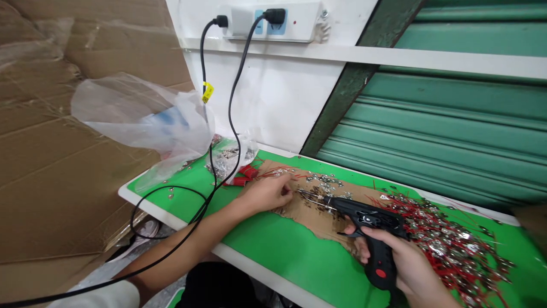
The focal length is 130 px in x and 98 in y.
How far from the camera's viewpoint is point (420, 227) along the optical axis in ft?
1.04

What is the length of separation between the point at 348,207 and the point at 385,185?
0.740 feet

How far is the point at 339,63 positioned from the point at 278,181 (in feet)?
1.07

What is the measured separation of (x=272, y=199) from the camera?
28.2 centimetres

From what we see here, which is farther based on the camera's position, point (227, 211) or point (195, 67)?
point (195, 67)

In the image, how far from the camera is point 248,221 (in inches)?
11.55

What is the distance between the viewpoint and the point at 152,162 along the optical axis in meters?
0.39

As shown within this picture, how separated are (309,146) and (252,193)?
29.5 centimetres

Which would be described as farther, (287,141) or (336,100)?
(287,141)

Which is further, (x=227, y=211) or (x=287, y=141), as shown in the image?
(x=287, y=141)

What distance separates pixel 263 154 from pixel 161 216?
0.35 metres

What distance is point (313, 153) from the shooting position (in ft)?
1.63

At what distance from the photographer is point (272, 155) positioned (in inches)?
18.43

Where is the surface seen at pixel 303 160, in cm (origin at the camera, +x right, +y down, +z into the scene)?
(9.9, 2.9, 46.5)

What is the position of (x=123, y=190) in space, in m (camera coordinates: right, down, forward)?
(-0.421, 0.135, 0.335)

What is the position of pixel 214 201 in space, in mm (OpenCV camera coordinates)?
(-159, 170, 345)

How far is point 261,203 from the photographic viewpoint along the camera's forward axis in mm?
269

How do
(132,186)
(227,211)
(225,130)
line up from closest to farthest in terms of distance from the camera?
(227,211)
(132,186)
(225,130)

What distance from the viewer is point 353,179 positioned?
1.404ft

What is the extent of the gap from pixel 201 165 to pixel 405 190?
24.12 inches

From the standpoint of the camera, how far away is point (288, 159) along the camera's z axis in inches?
18.08

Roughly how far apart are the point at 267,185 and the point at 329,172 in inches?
9.19

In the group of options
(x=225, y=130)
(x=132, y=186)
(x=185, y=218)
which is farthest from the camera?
(x=225, y=130)
